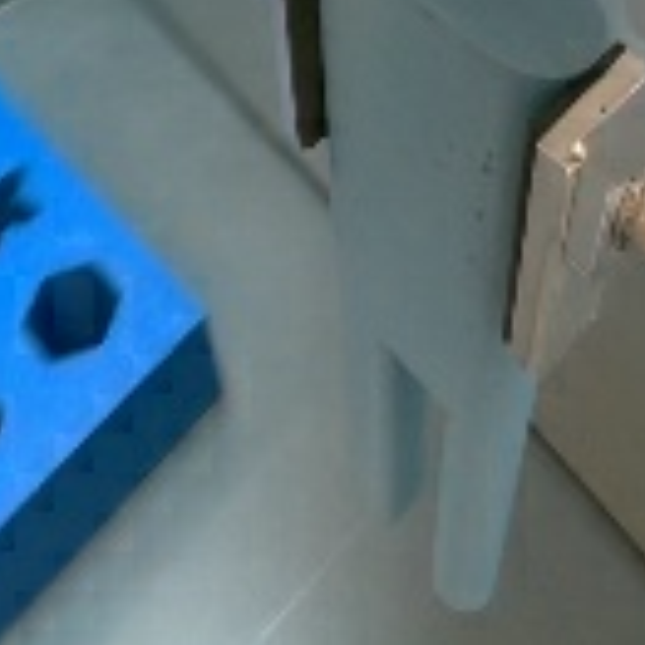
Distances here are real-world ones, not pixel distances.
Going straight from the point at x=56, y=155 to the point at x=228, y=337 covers 4.4 inches.
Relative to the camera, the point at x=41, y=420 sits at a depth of 13.3 inches.
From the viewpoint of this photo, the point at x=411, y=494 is 9.0 inches away.
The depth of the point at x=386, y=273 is 6.3 inches.
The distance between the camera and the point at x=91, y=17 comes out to 21.4 inches.
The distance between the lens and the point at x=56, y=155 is 16.2 inches.
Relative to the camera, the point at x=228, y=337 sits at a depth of 16.4 inches.
